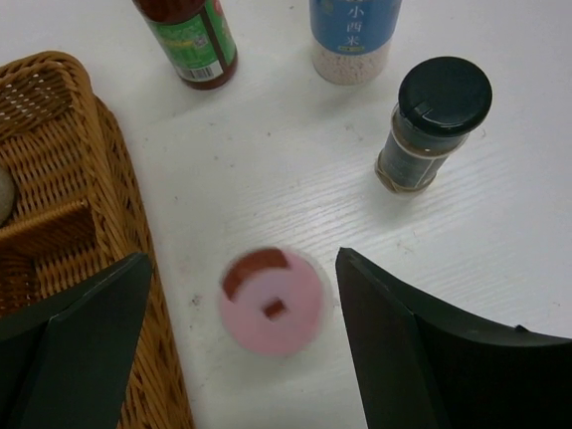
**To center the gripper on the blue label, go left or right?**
right

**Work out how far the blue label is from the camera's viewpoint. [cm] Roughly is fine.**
24

